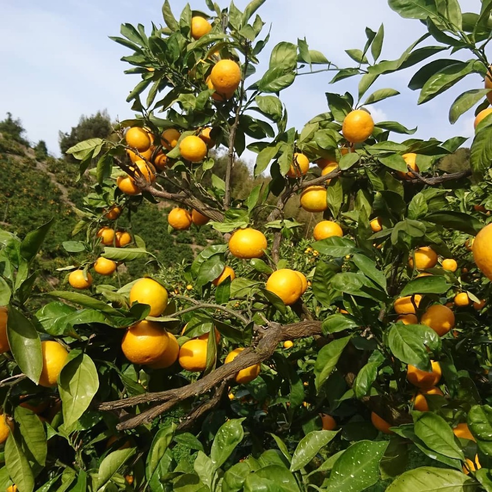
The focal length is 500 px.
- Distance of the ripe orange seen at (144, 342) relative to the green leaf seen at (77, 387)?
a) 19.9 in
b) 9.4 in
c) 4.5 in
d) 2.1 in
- c
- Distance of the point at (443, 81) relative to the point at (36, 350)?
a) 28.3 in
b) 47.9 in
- a
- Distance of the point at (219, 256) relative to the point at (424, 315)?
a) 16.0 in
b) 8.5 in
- a
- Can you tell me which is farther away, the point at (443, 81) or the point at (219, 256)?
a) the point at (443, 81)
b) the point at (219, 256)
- b
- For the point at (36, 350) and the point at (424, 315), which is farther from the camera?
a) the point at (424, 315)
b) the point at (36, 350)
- a
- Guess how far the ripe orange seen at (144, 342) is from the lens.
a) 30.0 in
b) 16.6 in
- a
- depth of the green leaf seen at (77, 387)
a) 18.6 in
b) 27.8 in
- b
